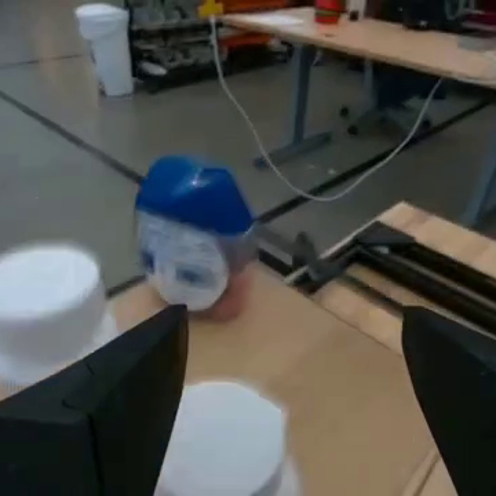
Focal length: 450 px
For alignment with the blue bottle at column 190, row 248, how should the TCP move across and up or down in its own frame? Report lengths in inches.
1.9 inches left; 1.0 inches down

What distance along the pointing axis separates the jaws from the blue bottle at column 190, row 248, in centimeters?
13.1 centimeters

